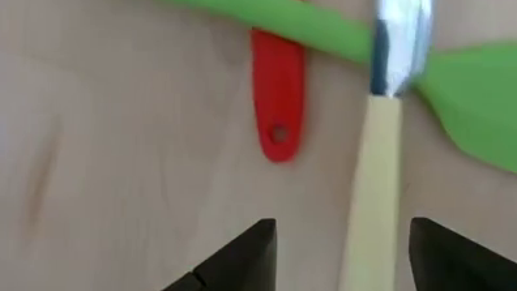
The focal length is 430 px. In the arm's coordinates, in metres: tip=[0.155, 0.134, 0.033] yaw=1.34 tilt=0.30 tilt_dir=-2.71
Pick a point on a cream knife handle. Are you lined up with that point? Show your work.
Cream knife handle: at (367, 272)
Spot straight below the gripper: (354, 201)
Error right in the image ≈ 0.005 m
Error up in the image ≈ -0.027 m
Image right, in the arm's axes = (cos(yaw), sin(yaw)) = (cos(1.34), sin(1.34)) = (0.229, 0.973)
Image up, in the arm's axes = (-sin(yaw), cos(yaw)) = (-0.973, 0.229)
Move = error right × image right + error up × image up = 0.005 × (0.229, 0.973) + (-0.027) × (-0.973, 0.229) = (0.027, -0.001) m
New position = tip + move = (0.155, 0.134) + (0.027, -0.001) = (0.182, 0.133) m
Distance to move = √(0.027² + (-0.001)²) = 0.027 m
Lined up (within 0.02 m)? 0.027 ≥ 0.02, so no
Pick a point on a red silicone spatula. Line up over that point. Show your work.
Red silicone spatula: at (277, 54)
Spot straight below the gripper: (354, 201)
Error right in the image ≈ -0.025 m
Error up in the image ≈ 0.051 m
Image right, in the arm's axes = (cos(yaw), sin(yaw)) = (cos(1.34), sin(1.34)) = (0.229, 0.973)
Image up, in the arm's axes = (-sin(yaw), cos(yaw)) = (-0.973, 0.229)
Move = error right × image right + error up × image up = -0.025 × (0.229, 0.973) + 0.051 × (-0.973, 0.229) = (-0.055, -0.013) m
New position = tip + move = (0.155, 0.134) + (-0.055, -0.013) = (0.100, 0.121) m
Distance to move = √((-0.055)² + (-0.013)²) = 0.057 m
Lined up to begin with (within 0.02 m)? 0.057 ≥ 0.02, so no
